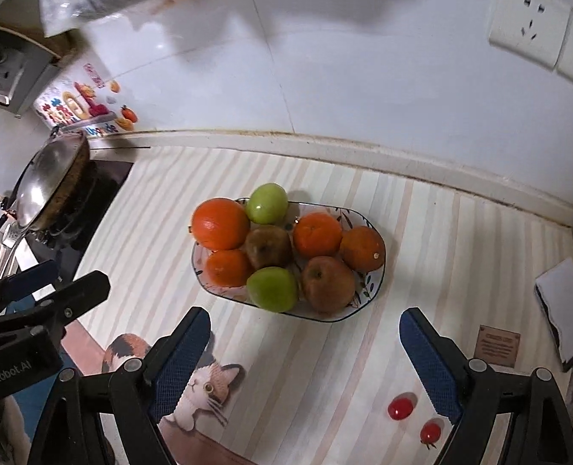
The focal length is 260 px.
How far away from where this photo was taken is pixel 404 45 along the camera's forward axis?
0.704 feet

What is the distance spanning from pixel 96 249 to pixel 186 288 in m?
0.31

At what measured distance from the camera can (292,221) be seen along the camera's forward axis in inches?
15.20

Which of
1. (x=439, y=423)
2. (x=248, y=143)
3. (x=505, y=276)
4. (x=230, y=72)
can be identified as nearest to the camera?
(x=439, y=423)

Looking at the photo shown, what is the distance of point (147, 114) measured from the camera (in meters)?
0.51

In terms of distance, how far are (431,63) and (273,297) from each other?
325mm

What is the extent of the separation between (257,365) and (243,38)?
1.423 ft

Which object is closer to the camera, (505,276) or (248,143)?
(505,276)

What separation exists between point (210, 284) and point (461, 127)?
1.339ft

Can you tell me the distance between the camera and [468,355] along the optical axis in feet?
0.81

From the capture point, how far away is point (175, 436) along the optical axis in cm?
27.9

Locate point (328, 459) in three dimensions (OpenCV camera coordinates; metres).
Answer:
(0.046, 0.279, 0.231)

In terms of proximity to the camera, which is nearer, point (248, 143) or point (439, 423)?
point (439, 423)

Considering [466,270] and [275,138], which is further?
[275,138]

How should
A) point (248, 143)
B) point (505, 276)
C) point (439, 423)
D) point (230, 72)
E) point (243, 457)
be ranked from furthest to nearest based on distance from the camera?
1. point (248, 143)
2. point (230, 72)
3. point (505, 276)
4. point (243, 457)
5. point (439, 423)

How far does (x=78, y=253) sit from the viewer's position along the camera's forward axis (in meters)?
0.51

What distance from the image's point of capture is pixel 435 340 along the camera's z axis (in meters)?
0.08

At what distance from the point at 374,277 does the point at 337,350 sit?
10.2cm

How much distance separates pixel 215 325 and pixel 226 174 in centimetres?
27.6

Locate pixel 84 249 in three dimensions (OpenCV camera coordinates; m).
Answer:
(-0.502, 0.038, 0.508)

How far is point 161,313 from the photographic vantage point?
0.38 meters

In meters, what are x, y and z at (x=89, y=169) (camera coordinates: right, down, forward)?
(-0.511, -0.163, 0.524)

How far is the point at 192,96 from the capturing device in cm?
42.0
